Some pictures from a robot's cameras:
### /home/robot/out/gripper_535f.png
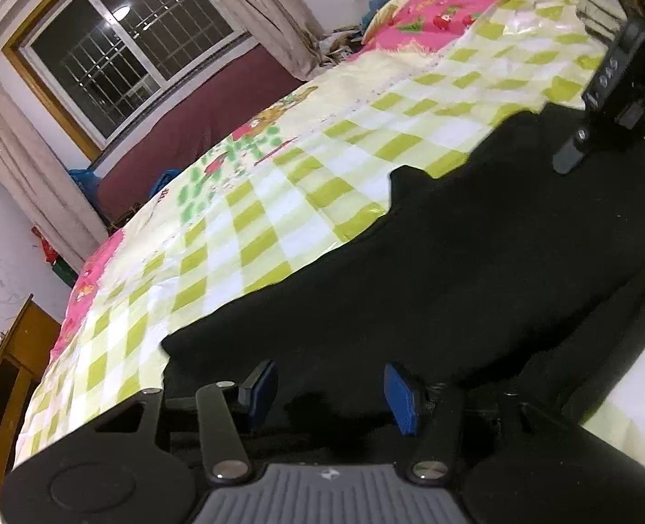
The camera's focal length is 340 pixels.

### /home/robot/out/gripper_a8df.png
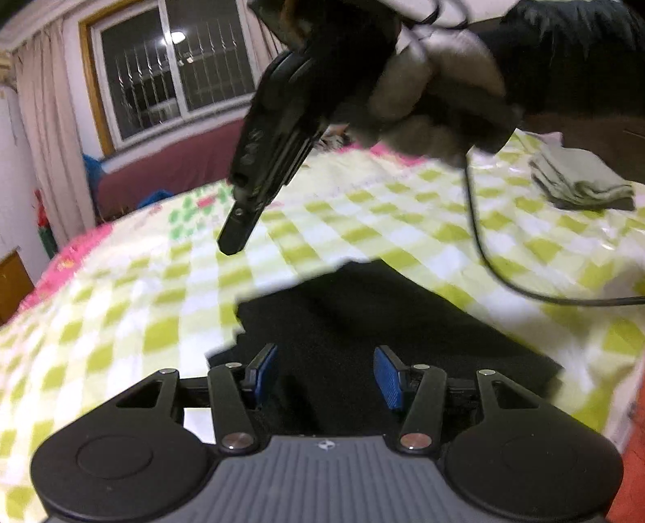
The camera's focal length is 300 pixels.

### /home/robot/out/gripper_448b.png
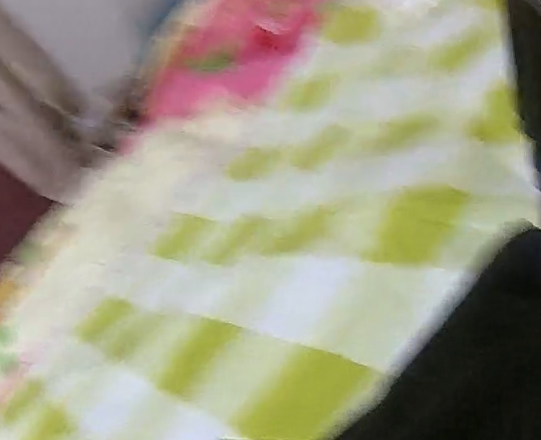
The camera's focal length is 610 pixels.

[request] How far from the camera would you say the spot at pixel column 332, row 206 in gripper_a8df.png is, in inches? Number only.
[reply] 27.9
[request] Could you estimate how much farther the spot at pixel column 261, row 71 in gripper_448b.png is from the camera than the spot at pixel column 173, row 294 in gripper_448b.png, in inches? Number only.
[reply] 13.4
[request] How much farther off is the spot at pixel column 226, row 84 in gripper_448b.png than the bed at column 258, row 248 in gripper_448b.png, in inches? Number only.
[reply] 16.7
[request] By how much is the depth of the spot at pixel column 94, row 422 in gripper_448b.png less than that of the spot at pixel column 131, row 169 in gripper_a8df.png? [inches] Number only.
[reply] 60.6
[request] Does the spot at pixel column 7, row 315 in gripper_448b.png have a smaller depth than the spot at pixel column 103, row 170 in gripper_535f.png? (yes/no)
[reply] yes
